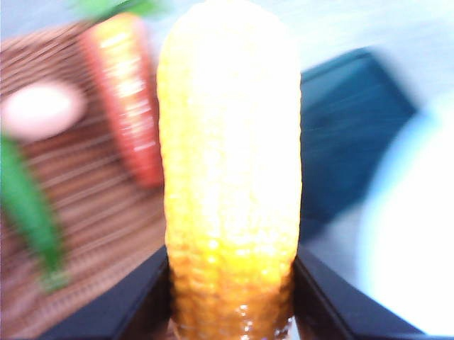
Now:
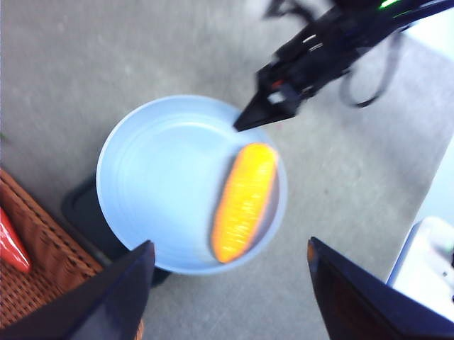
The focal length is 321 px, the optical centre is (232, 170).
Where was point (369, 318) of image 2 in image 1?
on the gripper
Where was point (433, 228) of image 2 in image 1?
out of view
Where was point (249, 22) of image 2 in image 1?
out of view
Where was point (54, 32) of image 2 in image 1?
out of view
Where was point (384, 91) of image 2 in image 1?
out of view
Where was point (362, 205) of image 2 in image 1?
out of view
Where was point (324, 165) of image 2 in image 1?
out of view
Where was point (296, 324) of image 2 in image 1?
out of view
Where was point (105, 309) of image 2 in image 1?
on the gripper
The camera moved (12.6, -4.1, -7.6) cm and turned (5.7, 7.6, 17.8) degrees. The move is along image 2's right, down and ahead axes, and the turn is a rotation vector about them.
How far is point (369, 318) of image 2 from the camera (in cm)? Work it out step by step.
In image 1: it moves with the camera, so can't triangulate
Depth ≈ 7.8 cm
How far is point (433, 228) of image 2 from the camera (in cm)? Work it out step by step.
In image 1: out of view, so can't triangulate
Depth ≈ 49.8 cm
